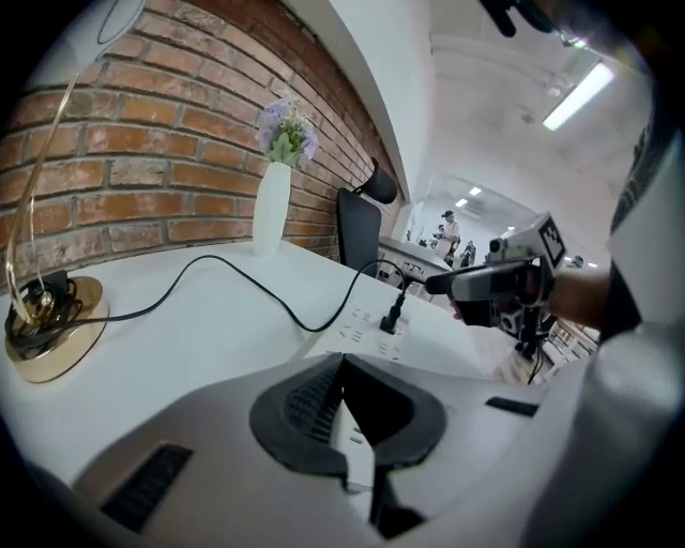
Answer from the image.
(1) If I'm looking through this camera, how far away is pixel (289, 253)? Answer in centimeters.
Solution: 44.1 centimetres
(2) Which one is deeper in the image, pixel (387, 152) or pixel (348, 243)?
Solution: pixel (387, 152)
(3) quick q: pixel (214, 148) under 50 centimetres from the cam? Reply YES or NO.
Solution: YES
